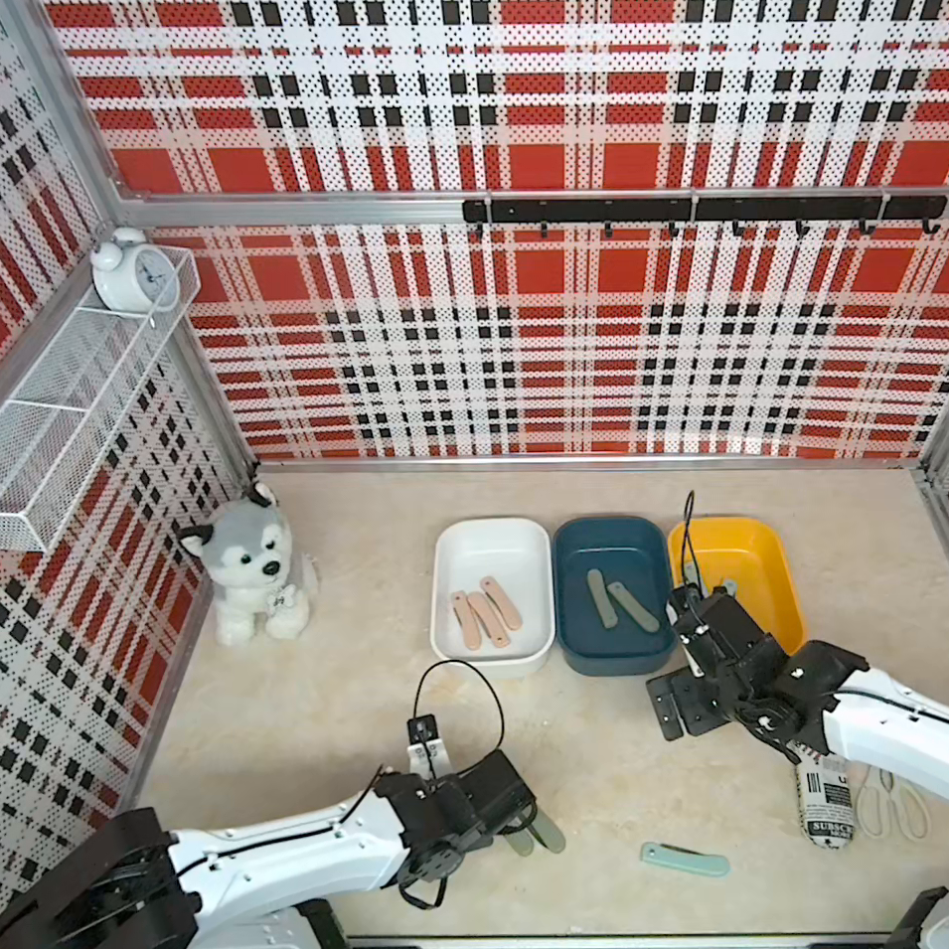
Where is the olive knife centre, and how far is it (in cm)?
(596, 580), 107.6 cm
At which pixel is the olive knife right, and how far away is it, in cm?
(648, 621), 103.2 cm
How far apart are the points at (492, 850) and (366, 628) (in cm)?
35.9
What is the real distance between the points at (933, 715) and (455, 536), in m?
0.697
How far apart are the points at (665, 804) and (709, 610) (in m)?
0.339
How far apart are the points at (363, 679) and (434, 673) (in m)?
0.278
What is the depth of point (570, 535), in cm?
107.0
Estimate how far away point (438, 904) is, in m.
0.703
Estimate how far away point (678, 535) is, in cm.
106.5
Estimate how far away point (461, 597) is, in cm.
105.5
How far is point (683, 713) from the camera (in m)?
0.751
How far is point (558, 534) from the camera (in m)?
1.061
